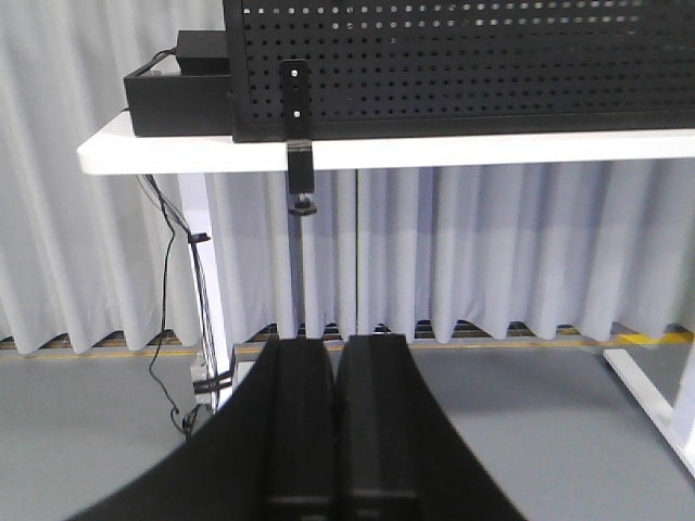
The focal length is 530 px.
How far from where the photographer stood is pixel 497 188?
1.427 metres

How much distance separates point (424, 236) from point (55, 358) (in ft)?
3.737

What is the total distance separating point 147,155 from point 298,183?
0.592 feet

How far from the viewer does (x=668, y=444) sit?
4.192 feet

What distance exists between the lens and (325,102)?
0.626 m

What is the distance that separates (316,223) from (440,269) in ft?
1.247

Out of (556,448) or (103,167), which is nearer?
(103,167)

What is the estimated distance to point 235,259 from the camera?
1.495 m

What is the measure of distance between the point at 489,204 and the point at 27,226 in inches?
49.77

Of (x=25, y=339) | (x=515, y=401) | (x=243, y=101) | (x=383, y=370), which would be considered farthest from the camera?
(x=25, y=339)

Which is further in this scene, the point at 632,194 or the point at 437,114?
the point at 632,194

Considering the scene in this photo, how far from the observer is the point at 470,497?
0.226 feet

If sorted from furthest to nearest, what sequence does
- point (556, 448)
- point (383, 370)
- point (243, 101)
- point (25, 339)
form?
point (25, 339) → point (556, 448) → point (243, 101) → point (383, 370)

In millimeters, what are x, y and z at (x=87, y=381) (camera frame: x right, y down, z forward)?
(-688, 402, 1496)

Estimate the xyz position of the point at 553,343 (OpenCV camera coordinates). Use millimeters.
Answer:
(664, 322, 1624)

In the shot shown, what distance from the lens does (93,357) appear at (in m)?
1.590

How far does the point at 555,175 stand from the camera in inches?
55.63

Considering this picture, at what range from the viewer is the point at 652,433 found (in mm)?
1313

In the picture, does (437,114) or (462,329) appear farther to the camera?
(462,329)

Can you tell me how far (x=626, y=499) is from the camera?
114.9 centimetres

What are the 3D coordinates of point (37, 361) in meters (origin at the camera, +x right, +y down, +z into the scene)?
(-0.873, 0.367, 1.580)

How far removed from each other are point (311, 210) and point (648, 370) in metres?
1.342

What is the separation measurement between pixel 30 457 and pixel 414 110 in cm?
122.0
